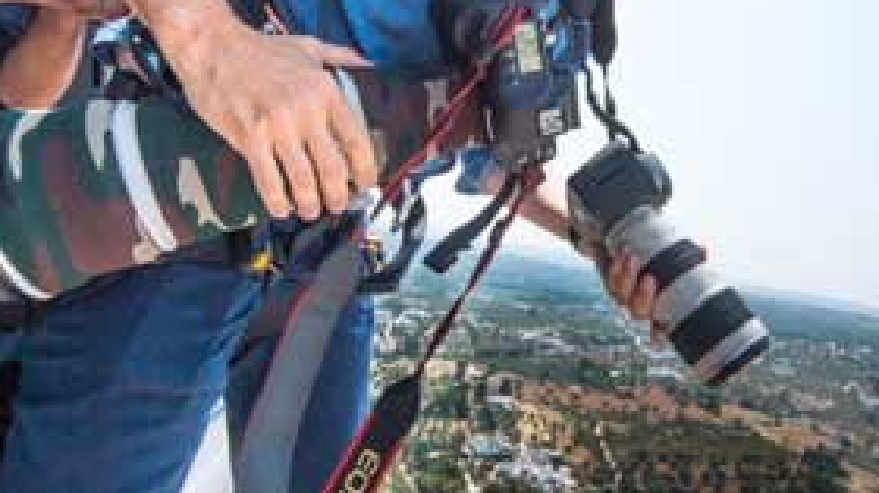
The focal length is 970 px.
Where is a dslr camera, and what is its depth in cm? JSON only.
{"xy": [667, 259], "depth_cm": 94.9}
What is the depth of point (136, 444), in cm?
85.2
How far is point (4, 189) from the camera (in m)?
0.679
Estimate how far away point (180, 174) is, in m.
0.680
